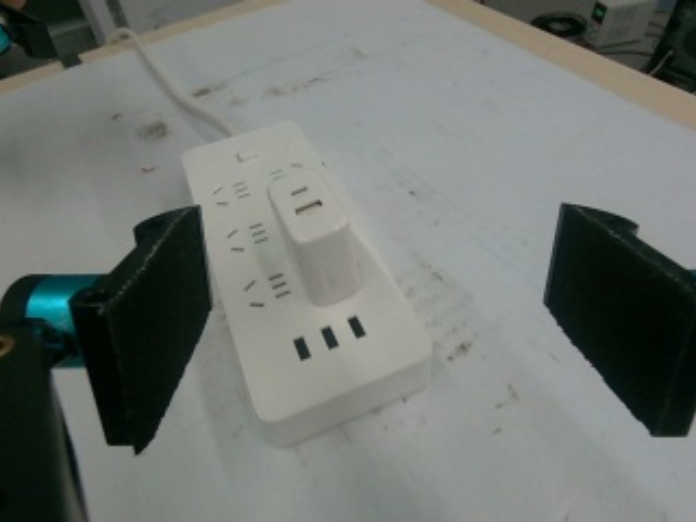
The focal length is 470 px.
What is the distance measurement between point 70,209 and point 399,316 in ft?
0.875

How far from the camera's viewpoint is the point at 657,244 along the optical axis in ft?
0.937

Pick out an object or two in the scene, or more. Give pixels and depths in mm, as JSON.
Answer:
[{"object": "strip", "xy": [255, 164], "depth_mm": 317}]

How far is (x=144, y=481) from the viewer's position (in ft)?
0.711

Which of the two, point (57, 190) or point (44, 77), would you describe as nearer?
point (57, 190)

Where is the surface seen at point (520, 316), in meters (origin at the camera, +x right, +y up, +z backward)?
(0.095, -0.030, -0.260)

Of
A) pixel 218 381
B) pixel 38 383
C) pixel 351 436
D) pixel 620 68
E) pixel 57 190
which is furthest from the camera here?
pixel 620 68

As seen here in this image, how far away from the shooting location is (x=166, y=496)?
212mm

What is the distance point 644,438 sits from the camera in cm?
21.4

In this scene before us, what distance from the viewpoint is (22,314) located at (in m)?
0.077

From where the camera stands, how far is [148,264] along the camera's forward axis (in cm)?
8.4

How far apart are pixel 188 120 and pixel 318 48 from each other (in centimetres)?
16.2

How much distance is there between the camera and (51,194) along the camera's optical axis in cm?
36.0

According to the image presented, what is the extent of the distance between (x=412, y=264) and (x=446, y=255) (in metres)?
0.022

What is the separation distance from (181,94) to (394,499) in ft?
1.279

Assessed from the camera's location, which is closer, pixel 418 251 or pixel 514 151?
pixel 418 251

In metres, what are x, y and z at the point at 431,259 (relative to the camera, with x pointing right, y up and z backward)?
(0.051, 0.001, -0.291)

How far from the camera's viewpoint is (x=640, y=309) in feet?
0.272
